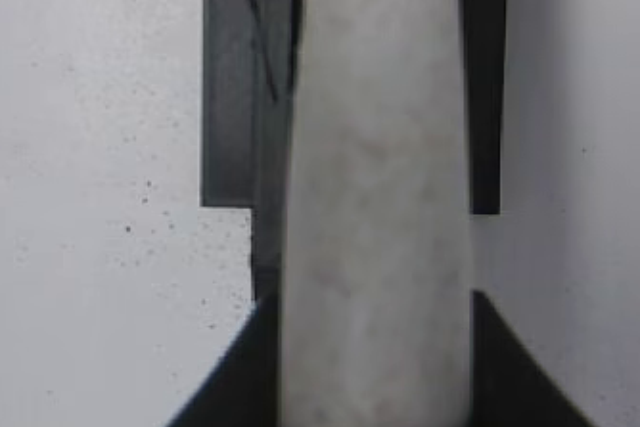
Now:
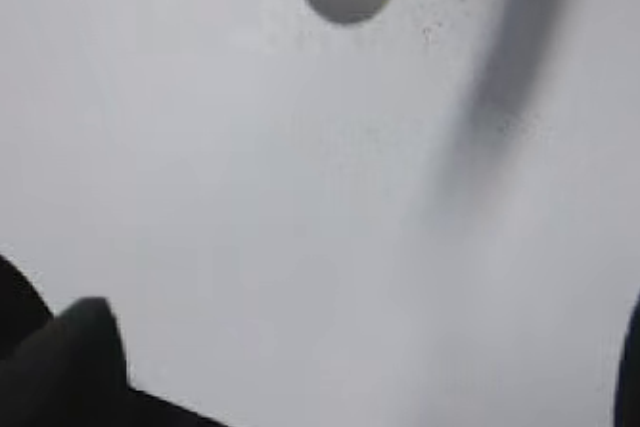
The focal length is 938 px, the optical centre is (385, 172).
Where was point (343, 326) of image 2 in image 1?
out of view
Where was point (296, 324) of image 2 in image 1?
out of view
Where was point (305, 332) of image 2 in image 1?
out of view
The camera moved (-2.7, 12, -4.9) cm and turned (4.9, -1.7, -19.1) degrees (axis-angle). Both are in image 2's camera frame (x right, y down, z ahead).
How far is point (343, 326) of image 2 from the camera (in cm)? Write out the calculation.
Same point in image 1: out of view, so can't triangulate
Depth by eye ≈ 30.0 cm
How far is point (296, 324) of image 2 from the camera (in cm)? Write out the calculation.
Same point in image 1: out of view, so can't triangulate
Depth by eye ≈ 30.1 cm
